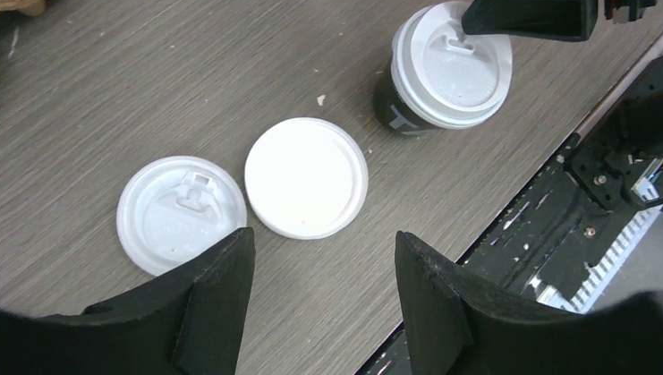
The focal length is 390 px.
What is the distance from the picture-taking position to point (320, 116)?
342 millimetres

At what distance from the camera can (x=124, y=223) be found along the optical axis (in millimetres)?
279

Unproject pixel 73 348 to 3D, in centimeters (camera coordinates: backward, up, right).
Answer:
(-4.7, -2.0, -3.2)

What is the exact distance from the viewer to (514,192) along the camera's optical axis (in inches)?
14.88

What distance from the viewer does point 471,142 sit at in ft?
1.23

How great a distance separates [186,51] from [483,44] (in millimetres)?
234

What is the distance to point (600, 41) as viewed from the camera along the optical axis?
1.421 ft

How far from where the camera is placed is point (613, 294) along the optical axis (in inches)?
15.17

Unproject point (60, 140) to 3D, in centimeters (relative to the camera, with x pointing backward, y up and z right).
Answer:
(-29.1, 3.5, -20.6)

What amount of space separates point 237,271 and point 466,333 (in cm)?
7.4

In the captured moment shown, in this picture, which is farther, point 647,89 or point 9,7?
point 647,89

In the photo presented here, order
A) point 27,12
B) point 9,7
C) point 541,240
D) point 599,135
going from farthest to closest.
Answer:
point 599,135, point 541,240, point 27,12, point 9,7

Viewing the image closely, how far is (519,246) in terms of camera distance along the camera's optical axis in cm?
37.0

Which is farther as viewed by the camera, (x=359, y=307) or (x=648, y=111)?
(x=648, y=111)

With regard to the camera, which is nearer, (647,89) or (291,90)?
(291,90)

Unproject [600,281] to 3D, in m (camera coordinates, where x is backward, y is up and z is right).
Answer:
(-0.383, -0.094, 0.270)

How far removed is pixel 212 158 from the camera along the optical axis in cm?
31.7

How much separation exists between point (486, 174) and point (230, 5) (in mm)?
282

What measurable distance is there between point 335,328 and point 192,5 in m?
0.30

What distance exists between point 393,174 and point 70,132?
0.26 metres

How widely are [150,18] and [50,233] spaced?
187 millimetres

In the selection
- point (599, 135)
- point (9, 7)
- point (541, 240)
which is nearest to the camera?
point (9, 7)

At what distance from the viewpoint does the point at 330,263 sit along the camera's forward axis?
1.070 feet
